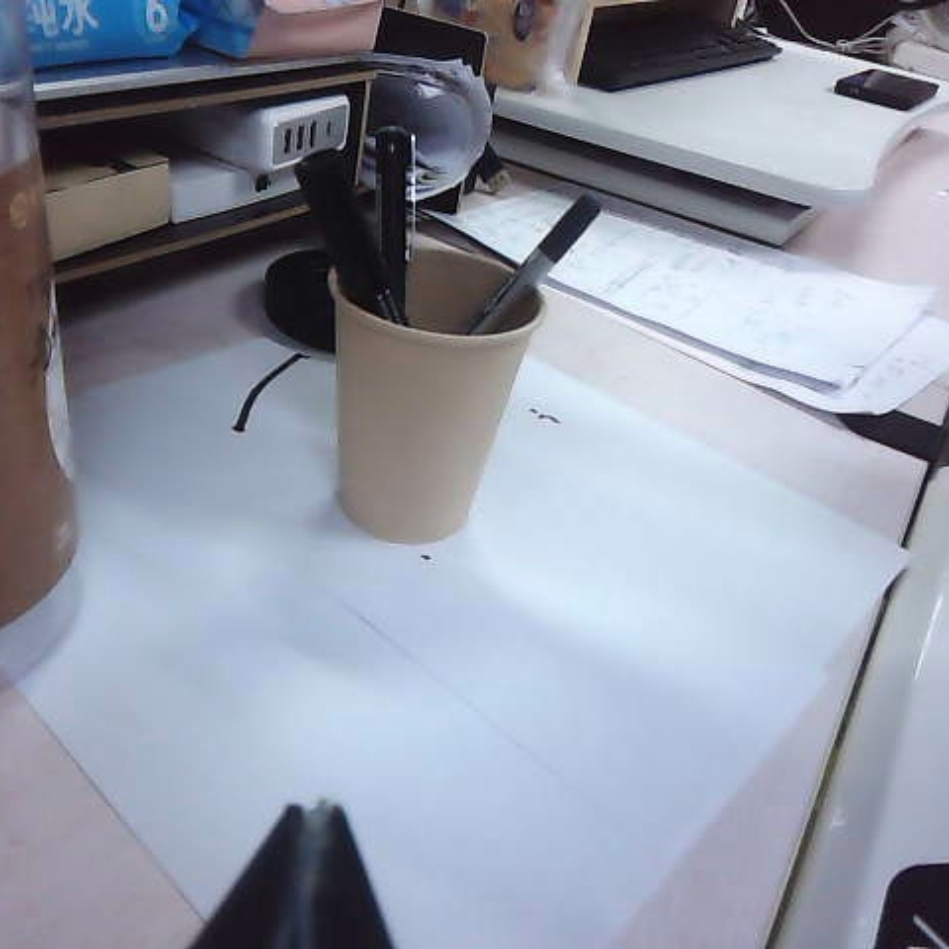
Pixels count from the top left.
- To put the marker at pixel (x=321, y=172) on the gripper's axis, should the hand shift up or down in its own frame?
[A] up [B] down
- A
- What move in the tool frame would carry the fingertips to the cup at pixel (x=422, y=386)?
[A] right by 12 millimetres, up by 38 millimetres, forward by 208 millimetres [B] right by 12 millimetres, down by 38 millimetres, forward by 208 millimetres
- B
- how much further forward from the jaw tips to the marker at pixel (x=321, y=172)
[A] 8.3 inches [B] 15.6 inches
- A
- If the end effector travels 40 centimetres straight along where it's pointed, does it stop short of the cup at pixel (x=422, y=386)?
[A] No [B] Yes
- A
